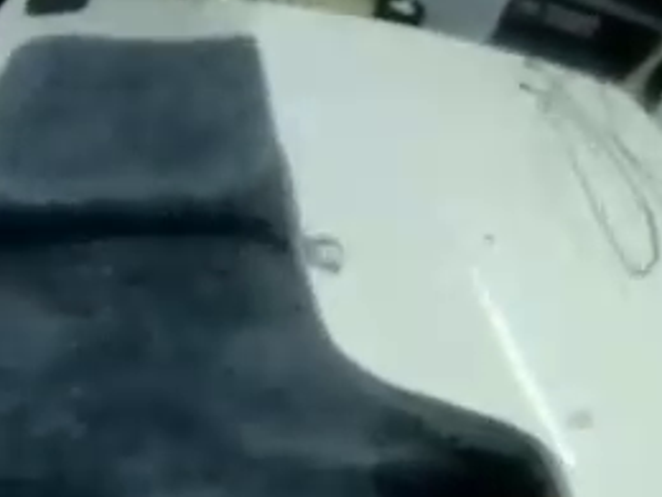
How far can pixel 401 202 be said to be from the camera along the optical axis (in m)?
0.52

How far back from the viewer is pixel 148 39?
2.025ft

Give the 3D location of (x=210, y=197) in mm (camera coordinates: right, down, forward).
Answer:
(-106, -43, 455)

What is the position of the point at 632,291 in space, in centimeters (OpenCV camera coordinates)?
(31.8, 4.6, 50.7)

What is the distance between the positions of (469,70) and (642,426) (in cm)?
61.3

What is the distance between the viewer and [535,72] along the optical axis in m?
0.89

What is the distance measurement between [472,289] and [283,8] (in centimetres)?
55.8

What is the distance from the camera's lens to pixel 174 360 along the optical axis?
0.34 meters

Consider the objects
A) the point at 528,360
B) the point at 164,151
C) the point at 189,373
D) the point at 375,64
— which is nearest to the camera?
the point at 189,373

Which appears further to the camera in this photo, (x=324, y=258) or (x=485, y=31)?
(x=485, y=31)

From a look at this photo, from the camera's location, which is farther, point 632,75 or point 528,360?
point 632,75

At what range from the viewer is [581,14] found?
2.11 m

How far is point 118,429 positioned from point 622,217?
61.3 cm

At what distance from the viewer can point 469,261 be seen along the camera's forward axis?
1.575ft

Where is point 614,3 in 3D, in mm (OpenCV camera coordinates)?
(1199, -1171, 2056)

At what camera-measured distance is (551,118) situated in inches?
29.97

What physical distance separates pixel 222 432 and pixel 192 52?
46.6 cm

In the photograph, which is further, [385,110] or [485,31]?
[485,31]

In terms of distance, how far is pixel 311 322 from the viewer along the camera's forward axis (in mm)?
387

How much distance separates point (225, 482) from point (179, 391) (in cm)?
6.5

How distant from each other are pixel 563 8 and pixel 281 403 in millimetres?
2340

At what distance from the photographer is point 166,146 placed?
48.8 centimetres

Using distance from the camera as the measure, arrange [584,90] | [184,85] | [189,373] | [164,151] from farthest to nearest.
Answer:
[584,90], [184,85], [164,151], [189,373]
